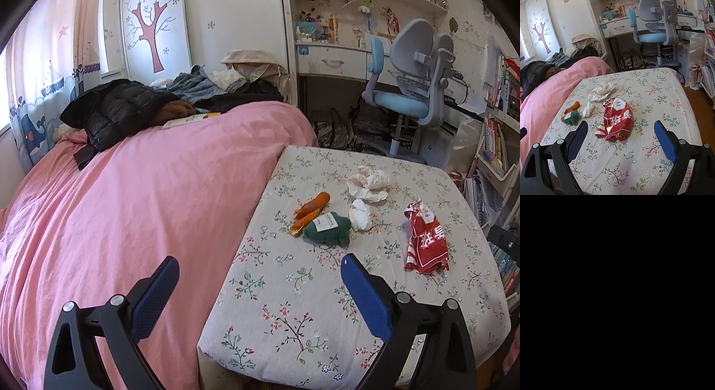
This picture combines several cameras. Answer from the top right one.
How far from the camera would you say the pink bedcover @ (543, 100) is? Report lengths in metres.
0.393
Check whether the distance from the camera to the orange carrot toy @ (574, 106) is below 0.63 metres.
Yes
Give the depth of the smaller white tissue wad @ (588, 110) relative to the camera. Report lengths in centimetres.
30.4
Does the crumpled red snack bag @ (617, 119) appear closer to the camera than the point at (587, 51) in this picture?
Yes
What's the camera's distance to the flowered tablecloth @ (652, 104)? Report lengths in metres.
0.272
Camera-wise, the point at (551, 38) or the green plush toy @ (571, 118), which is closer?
green plush toy @ (571, 118)
